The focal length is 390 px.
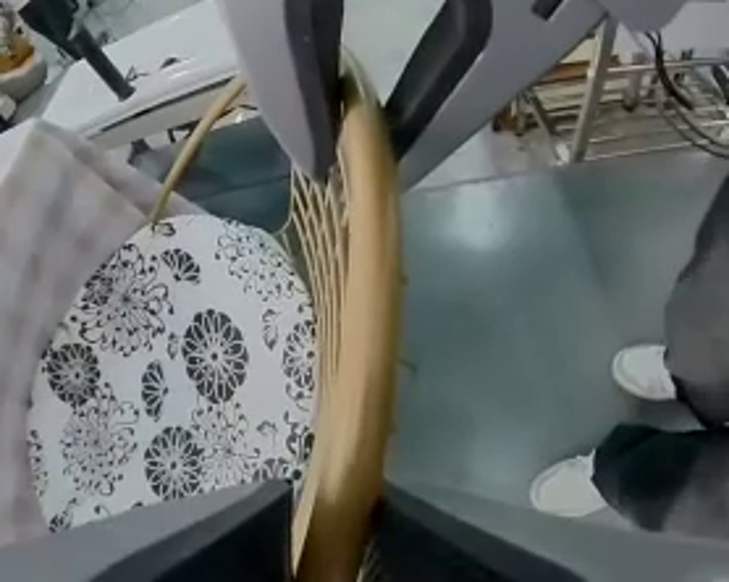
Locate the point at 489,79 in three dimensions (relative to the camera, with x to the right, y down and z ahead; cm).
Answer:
(3.6, -6.0, 10.4)

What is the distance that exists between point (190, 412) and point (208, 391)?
3.0 cm

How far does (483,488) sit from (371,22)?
2310mm

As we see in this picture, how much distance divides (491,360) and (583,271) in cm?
30.2

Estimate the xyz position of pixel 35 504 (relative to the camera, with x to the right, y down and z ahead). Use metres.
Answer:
(-0.370, 0.250, 0.331)

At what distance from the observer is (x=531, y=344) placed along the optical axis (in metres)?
0.829

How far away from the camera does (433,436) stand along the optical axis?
801 mm

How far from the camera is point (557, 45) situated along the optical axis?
9.3 centimetres

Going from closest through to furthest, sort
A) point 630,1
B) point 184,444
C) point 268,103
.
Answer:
1. point 630,1
2. point 268,103
3. point 184,444

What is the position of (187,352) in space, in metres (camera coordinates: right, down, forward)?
(-0.184, 0.065, 0.386)

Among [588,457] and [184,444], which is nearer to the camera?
[184,444]

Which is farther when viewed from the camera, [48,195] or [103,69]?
[103,69]

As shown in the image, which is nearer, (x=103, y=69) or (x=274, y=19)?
(x=274, y=19)

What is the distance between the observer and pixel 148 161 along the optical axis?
3.775ft

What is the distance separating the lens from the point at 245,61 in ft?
0.328

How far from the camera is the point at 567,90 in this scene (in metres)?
1.183

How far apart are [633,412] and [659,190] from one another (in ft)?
1.891

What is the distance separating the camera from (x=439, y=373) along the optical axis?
85.2 centimetres

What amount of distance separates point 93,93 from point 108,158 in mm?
525

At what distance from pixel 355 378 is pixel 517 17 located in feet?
0.335

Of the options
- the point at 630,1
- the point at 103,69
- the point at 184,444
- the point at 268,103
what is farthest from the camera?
the point at 103,69

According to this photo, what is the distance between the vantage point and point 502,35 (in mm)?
92

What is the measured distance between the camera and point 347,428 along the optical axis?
0.313 feet
